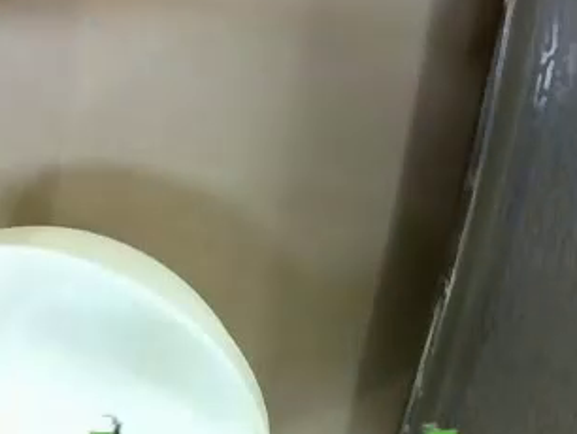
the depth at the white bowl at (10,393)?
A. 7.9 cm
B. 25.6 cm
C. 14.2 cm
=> C
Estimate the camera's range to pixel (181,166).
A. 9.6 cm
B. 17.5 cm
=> B
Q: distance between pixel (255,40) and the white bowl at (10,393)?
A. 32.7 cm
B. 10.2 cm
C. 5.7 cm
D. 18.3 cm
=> B
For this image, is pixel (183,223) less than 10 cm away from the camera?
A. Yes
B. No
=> B
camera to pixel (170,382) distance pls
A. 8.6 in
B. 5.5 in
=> B
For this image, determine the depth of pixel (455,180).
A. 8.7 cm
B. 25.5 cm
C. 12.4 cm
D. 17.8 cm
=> D
